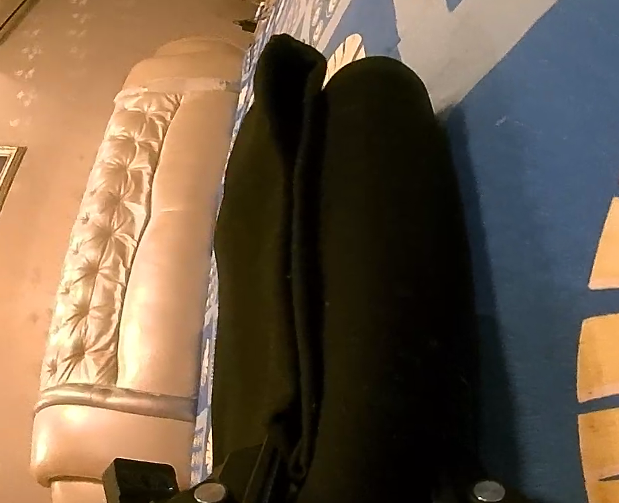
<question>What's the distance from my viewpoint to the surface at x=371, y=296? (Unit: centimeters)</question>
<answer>About 9.2 cm.</answer>
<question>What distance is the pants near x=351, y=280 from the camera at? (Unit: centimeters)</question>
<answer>Somewhere near 9.5 cm.</answer>
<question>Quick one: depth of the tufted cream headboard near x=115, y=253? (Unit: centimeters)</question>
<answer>Depth: 129.4 cm.</answer>
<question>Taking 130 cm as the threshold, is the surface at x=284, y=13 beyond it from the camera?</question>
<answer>No</answer>
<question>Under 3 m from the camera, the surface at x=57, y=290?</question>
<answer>Yes</answer>
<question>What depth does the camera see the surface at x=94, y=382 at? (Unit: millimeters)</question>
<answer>Estimated at 1072 mm.</answer>
